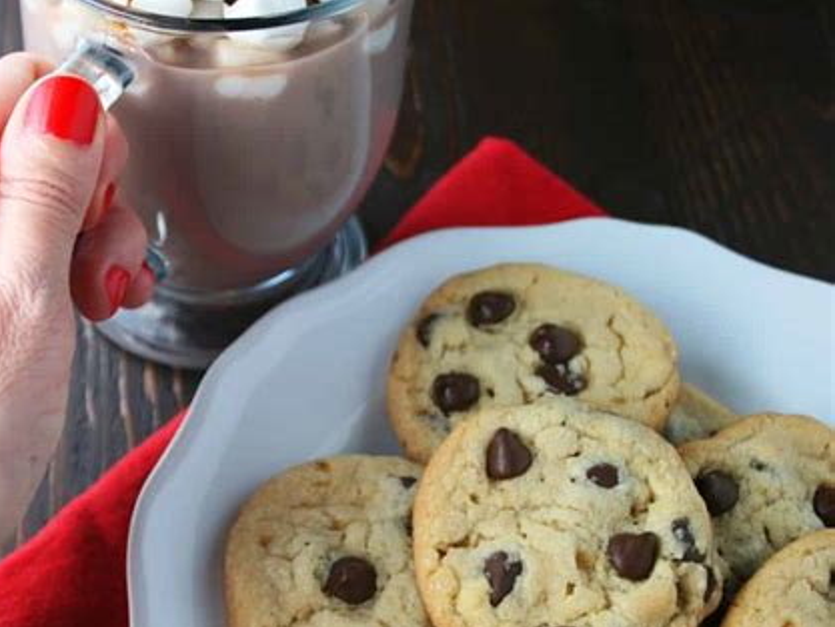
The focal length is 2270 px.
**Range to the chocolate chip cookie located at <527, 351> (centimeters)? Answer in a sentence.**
The chocolate chip cookie located at <527, 351> lies at roughly 49.1 centimeters from the camera.

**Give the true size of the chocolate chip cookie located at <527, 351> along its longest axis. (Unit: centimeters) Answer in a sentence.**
Tip to tip, the chocolate chip cookie located at <527, 351> measures about 6.1 centimeters.

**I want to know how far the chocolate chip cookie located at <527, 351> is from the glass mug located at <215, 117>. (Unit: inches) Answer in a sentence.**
The distance of the chocolate chip cookie located at <527, 351> from the glass mug located at <215, 117> is about 3.4 inches.

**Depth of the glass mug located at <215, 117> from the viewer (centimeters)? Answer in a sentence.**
The z-distance from the camera to the glass mug located at <215, 117> is 46.5 centimeters.

